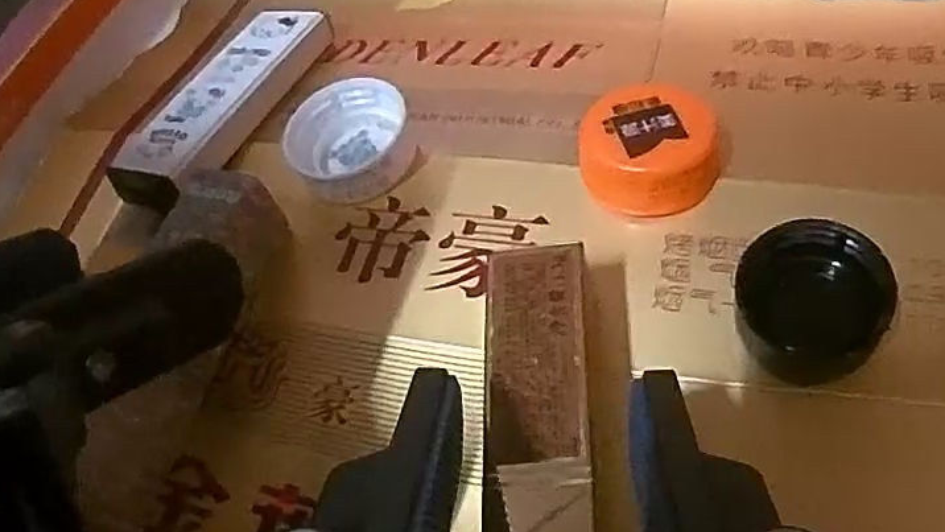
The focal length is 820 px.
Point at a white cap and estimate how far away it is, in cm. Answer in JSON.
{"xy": [350, 144], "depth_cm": 18.3}
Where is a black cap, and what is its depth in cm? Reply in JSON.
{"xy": [818, 299], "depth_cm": 13.9}
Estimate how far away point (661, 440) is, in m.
0.102
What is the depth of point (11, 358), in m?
0.087
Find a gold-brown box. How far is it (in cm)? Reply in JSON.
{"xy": [544, 401], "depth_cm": 12.8}
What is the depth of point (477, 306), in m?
0.163
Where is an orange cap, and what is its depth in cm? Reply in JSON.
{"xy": [650, 147], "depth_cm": 16.6}
